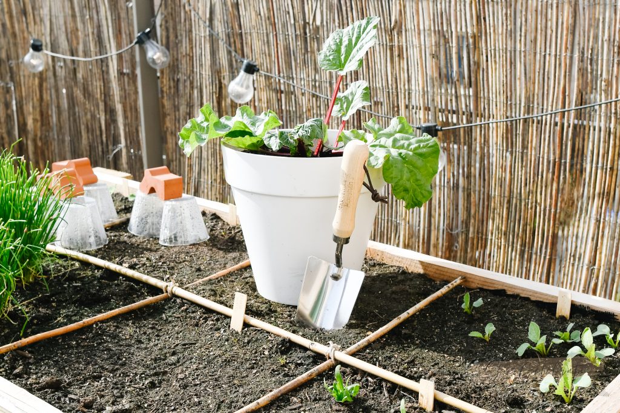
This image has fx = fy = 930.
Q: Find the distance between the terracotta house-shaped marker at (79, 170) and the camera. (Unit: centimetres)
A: 168 cm.
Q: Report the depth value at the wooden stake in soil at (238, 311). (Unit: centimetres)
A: 132 cm.
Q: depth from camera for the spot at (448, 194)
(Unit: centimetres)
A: 185 cm.
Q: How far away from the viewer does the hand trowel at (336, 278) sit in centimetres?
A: 133 cm.
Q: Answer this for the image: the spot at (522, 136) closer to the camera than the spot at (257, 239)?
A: No.
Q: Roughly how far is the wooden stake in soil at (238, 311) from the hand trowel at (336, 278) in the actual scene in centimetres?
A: 15 cm.
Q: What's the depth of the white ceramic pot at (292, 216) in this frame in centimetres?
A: 135 cm.
